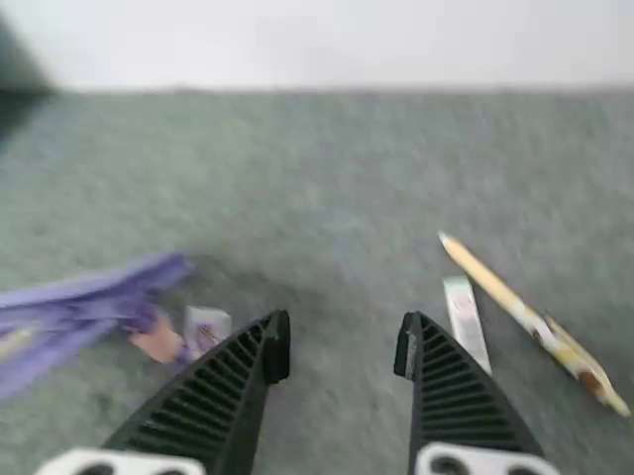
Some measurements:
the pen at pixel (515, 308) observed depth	27.3 centimeters.
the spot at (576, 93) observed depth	37.0 centimeters.
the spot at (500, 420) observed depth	8.4 centimeters.
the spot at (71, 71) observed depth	49.3 centimeters.
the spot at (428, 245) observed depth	31.4 centimeters.
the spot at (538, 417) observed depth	24.6 centimeters.
